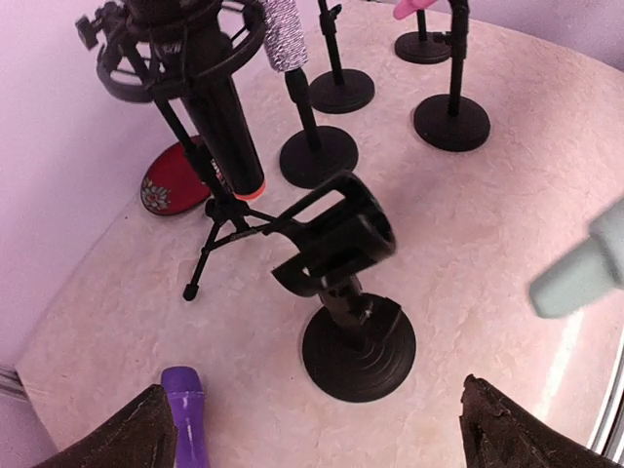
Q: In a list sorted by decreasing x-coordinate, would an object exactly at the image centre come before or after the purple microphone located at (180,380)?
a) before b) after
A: a
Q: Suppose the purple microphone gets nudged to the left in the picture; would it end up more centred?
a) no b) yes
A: a
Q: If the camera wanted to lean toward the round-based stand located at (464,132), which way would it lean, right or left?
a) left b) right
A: b
